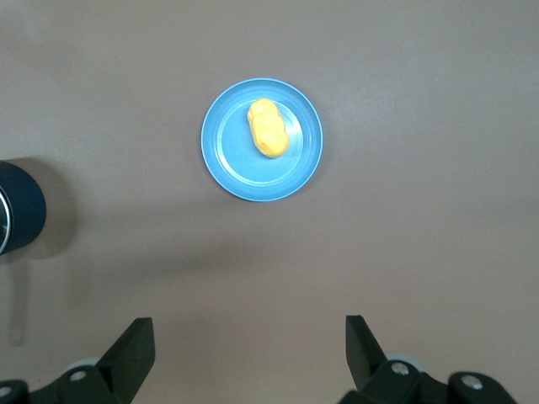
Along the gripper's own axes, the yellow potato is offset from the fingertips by 0.6 centimetres to the right, 14.1 centimetres up and 35.6 centimetres forward.
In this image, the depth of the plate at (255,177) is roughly 55.2 centimetres.
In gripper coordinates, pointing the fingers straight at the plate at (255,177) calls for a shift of 1.2 centimetres to the left and 5.8 centimetres up.
